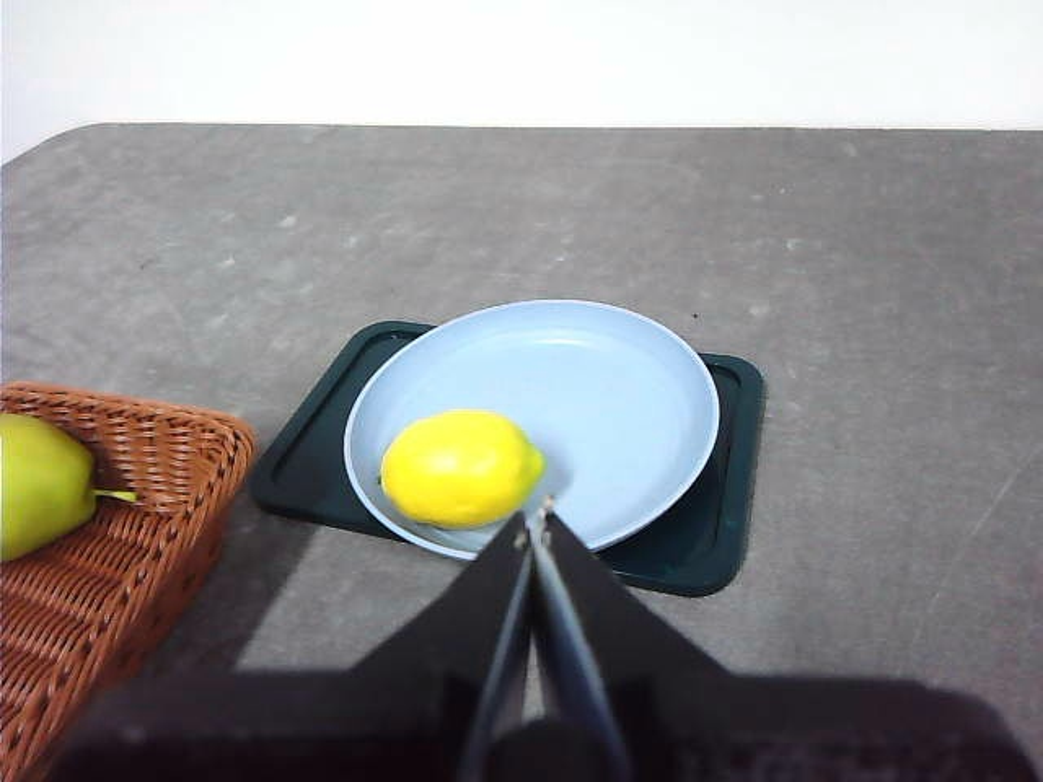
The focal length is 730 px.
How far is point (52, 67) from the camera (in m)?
0.888
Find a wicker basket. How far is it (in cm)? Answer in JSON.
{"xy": [145, 491], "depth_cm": 40.6}
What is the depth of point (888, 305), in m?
0.470
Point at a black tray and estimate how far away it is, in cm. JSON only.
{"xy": [717, 546], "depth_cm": 34.4}
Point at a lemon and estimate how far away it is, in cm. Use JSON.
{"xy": [463, 466], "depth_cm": 33.6}
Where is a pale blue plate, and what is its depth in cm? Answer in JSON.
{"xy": [621, 391], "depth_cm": 42.2}
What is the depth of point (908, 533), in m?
0.346
